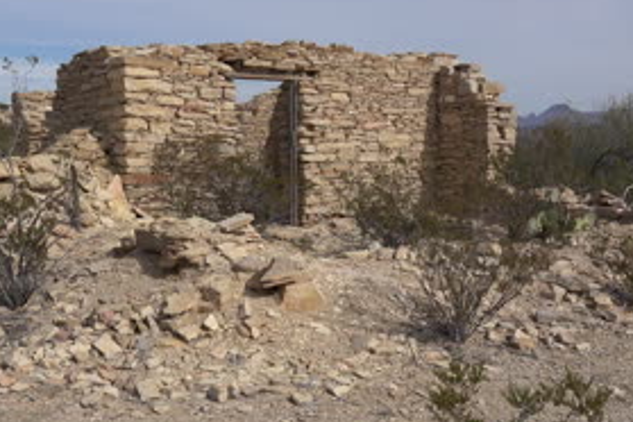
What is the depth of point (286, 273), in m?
5.301
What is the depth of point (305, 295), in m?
5.277
